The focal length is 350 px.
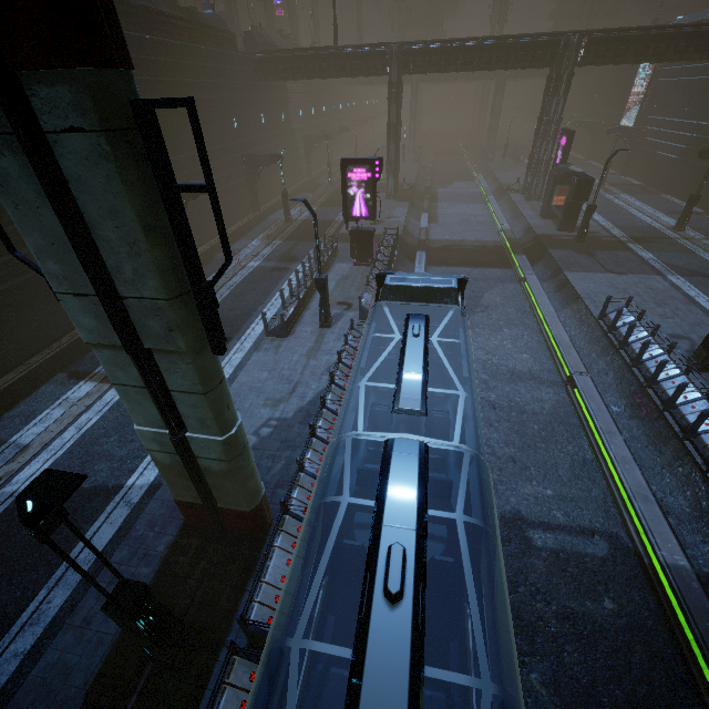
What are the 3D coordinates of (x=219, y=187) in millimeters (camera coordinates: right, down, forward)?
(-10880, -13477, 28656)

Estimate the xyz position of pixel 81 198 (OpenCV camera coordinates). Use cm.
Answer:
(-331, -189, 430)

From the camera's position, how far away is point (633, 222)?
2802 cm

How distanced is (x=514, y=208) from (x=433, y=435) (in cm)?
3311

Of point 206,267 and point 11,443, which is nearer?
point 11,443

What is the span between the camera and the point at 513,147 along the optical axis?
57.9m

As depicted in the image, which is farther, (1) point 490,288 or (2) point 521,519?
(1) point 490,288

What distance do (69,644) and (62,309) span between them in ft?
48.8

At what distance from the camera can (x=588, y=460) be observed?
38.2 feet

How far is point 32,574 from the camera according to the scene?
8.31 meters

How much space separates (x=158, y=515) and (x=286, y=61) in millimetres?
36774

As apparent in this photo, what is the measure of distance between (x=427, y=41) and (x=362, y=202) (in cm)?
1920

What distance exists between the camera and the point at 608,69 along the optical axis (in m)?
48.4

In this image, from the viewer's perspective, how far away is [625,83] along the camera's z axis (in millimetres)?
43875

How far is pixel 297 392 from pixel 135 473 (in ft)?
18.1

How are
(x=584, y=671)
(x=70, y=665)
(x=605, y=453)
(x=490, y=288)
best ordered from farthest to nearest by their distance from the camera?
(x=490, y=288), (x=605, y=453), (x=584, y=671), (x=70, y=665)

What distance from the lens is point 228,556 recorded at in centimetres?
849

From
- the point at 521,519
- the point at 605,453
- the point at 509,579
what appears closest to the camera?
the point at 509,579

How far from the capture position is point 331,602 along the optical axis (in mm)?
4543

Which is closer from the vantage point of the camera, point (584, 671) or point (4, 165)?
point (4, 165)

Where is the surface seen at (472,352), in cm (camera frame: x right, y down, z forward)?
(552, -8, 1659)

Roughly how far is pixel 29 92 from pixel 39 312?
1616 centimetres

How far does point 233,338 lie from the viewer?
53.3 feet
